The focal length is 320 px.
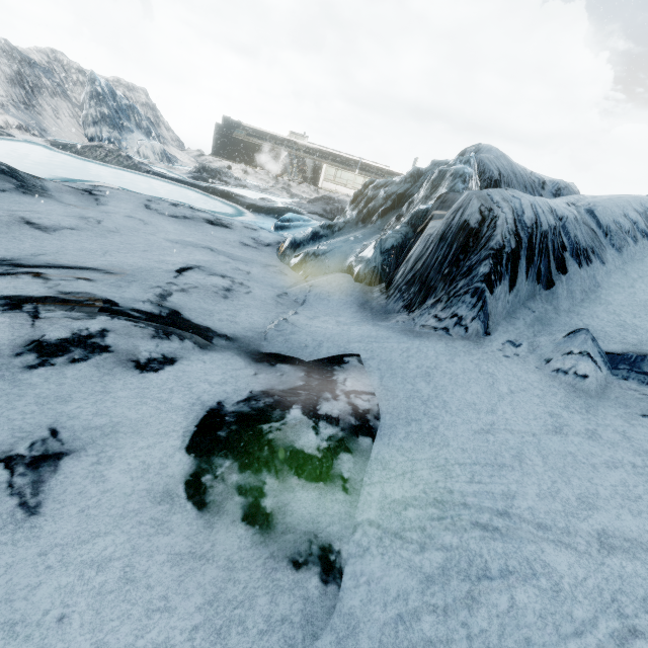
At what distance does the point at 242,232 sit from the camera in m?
12.0

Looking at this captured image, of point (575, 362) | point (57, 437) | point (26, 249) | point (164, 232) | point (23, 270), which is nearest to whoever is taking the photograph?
point (57, 437)

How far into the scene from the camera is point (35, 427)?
269 cm

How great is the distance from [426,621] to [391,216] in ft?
31.6

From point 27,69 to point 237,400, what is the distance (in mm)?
35353

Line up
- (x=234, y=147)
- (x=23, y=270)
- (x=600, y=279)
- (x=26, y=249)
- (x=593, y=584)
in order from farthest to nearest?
(x=234, y=147), (x=26, y=249), (x=600, y=279), (x=23, y=270), (x=593, y=584)

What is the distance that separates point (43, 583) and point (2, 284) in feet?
14.0

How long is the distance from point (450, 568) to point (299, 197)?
108 ft

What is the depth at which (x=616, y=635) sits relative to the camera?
1.90 metres

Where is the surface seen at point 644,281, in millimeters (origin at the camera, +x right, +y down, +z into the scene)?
(5745, -753, 5809)

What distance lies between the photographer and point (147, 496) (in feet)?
8.28

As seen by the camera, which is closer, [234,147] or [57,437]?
[57,437]

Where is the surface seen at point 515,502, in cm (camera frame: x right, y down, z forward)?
(159, 148, 269)

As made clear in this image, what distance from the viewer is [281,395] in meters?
3.69

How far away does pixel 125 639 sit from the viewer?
1842 mm

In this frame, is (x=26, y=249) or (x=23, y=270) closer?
(x=23, y=270)

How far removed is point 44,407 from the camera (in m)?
2.88

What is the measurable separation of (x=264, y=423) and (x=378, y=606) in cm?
171

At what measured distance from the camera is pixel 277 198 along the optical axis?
28094 millimetres

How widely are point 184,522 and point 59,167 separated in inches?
805

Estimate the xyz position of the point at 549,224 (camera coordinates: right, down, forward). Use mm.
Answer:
(4003, -1772, 5758)

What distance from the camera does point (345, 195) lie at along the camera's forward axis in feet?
125

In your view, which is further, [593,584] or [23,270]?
[23,270]
